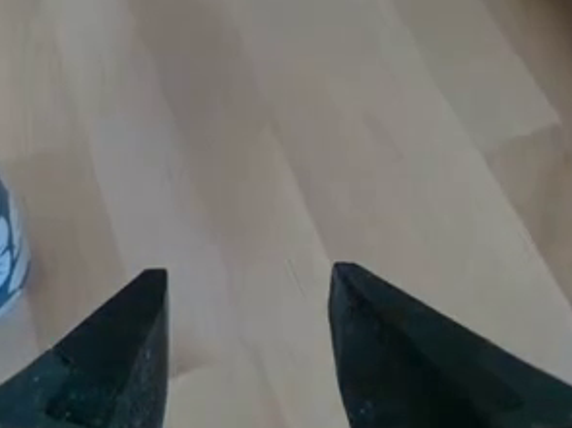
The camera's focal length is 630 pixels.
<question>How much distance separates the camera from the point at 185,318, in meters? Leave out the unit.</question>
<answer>0.29</answer>
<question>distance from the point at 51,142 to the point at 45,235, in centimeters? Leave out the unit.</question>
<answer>5</answer>
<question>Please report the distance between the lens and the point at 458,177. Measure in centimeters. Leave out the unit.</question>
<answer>33</answer>
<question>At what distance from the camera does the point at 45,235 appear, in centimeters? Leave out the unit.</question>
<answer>30</answer>
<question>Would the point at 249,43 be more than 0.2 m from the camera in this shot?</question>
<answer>yes</answer>
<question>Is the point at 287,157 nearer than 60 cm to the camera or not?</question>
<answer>yes</answer>
